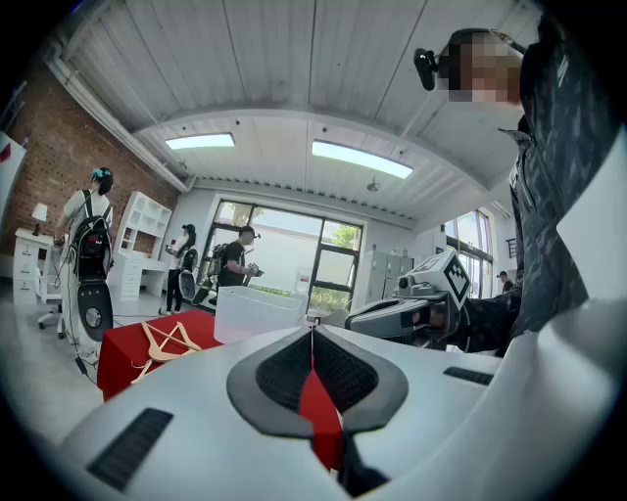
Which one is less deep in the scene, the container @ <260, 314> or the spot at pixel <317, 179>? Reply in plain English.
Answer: That's the container @ <260, 314>.
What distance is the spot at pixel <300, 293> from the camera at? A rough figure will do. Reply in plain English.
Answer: Roughly 9ft.
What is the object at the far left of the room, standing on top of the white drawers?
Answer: It is a small table lamp with a white shade.
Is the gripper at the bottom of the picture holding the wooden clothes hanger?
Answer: No, the hanger is resting on the red-covered table, away from the gripper.
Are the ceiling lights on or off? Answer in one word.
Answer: On
